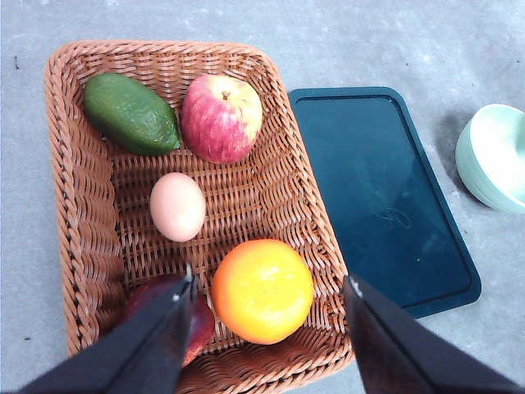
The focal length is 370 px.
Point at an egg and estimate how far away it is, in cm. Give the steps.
Location: (177, 204)
Opposite edges: (178, 172), (178, 240)
Span in pixels = 240 − 172 = 68 px
Real span ≈ 5.6 cm
Distance = focal length × real span ÷ span in pixels = 370 × 5.6 ÷ 68 = 30.5 cm
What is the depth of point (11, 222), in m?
0.299
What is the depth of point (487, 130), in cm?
47.8
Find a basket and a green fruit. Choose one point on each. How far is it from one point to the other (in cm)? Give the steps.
Basket: at (263, 196), depth ≈ 35.6 cm
Green fruit: at (123, 108), depth ≈ 29.6 cm
Gap in the image plane ≈ 13.0 cm
Depth gap = 35.6 − 29.6 = 6.0 cm
Distance = √(gap in the image plane² + depth gap²) = √(13.0² + 6.0²) = 14.3 cm
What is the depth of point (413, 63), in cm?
52.5
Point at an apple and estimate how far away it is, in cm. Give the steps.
Location: (221, 122)
Opposite edges: (207, 159), (234, 78)
Span in pixels = √((234 − 207)² + (159 − 78)²) = 85 px
Real span ≈ 7.5 cm
Distance = focal length × real span ÷ span in pixels = 370 × 7.5 ÷ 85 = 32.6 cm
